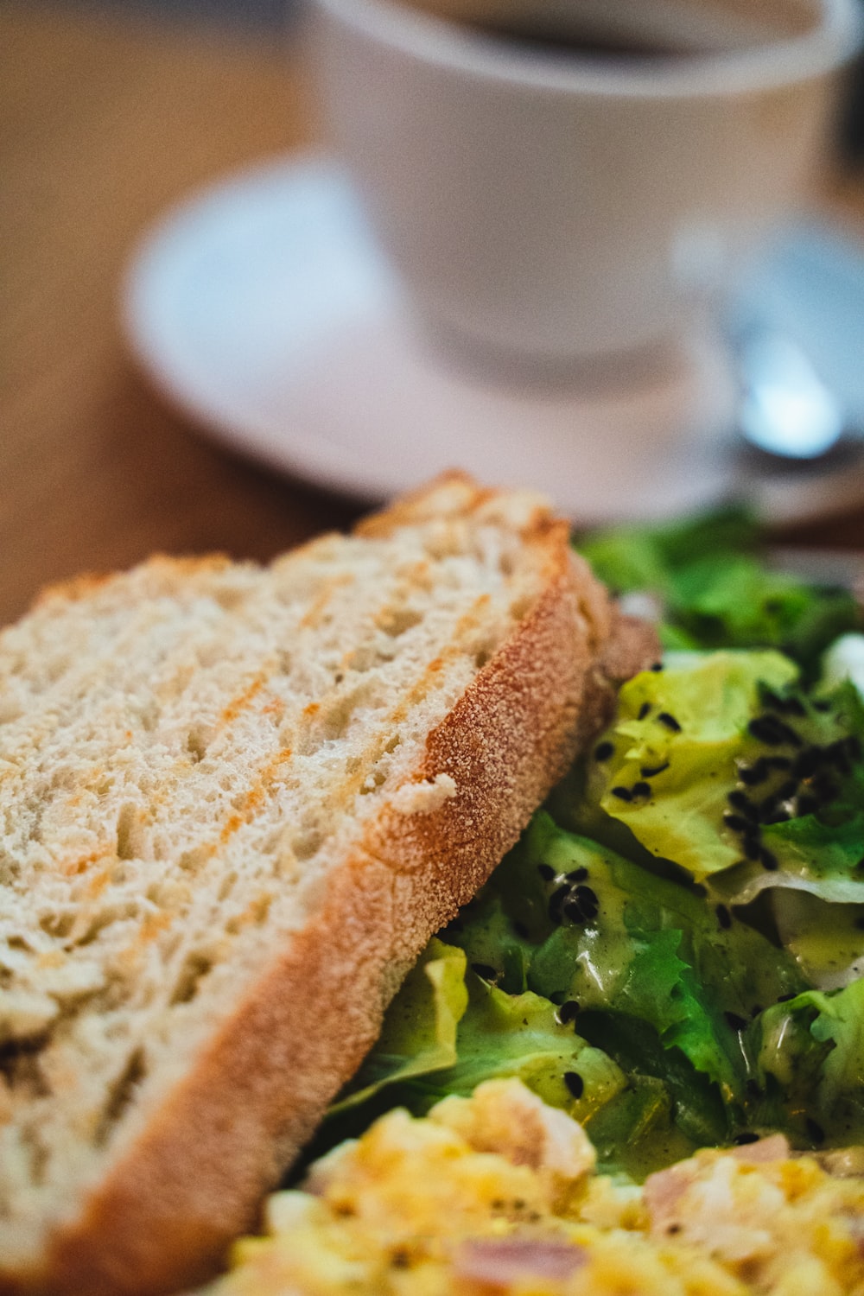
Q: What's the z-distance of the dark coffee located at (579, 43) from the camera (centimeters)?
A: The camera is 37.9 cm from the dark coffee located at (579, 43).
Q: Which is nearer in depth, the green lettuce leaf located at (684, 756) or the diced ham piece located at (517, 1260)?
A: the diced ham piece
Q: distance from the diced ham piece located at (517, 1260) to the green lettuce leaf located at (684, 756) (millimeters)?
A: Roughly 74 mm.
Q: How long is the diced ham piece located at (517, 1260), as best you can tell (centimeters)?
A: Roughly 1.3 cm.
